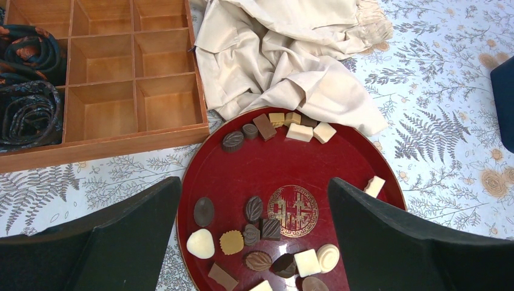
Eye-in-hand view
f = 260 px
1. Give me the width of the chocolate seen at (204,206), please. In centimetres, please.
2.4 centimetres.
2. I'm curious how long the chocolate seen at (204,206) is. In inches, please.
1.4 inches.
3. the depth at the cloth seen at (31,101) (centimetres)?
32.6 centimetres.
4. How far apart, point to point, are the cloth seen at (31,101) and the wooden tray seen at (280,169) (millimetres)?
335 millimetres.
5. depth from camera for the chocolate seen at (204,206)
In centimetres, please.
32.3 centimetres.
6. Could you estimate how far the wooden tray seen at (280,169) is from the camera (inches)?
14.6 inches.
